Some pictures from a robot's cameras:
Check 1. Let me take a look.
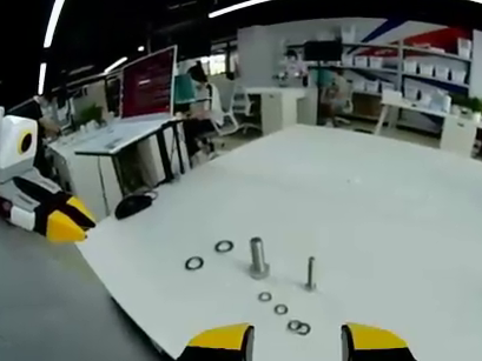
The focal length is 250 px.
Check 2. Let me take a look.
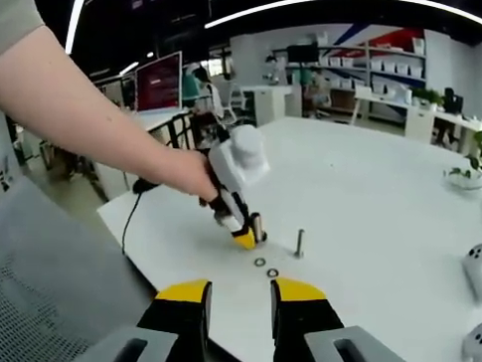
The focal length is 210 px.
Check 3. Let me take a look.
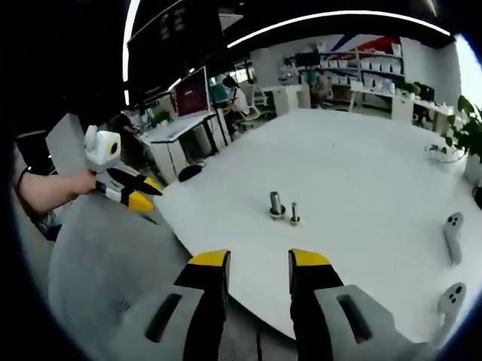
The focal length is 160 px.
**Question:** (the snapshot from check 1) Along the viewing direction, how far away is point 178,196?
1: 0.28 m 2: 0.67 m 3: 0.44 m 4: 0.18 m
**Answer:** 2

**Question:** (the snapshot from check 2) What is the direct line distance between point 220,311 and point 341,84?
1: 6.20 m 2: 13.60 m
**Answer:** 1

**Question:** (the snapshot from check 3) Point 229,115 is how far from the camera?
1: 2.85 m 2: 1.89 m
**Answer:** 1

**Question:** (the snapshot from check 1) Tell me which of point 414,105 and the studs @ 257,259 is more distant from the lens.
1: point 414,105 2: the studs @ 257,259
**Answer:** 1

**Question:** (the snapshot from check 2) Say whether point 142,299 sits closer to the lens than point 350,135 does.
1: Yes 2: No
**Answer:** 1

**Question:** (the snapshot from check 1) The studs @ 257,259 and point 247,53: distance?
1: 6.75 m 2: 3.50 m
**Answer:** 1

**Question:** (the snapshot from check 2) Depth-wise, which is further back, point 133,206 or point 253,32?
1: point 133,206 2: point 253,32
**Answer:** 2

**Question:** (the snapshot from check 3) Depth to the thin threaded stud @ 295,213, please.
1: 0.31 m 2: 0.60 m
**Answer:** 1

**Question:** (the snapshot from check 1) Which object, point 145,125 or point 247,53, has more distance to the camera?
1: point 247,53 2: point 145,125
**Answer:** 1

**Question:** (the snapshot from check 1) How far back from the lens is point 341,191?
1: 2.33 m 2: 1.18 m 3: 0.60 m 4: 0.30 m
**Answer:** 3

